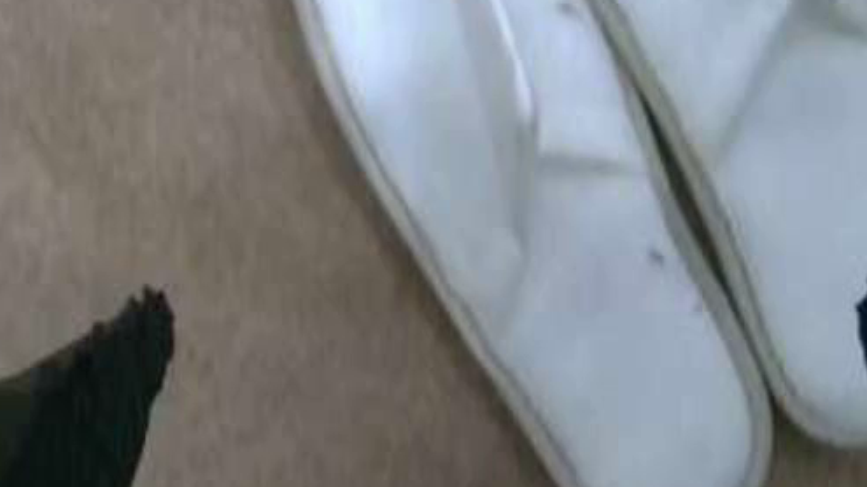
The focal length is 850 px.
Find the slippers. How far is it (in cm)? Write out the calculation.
Pixel: (522, 169)
Opposite edges: (380, 200), (630, 95)
Size in pixels = sqrt((630 - 380)**2 + (200 - 95)**2) = 271 px
Real size ~ 10.1 cm
Depth = focal length * real size / size in pixels = 850 * 10.1 / 271 = 31.7 cm
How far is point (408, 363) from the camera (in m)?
0.342
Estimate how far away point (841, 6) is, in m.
0.307
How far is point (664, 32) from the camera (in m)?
0.315
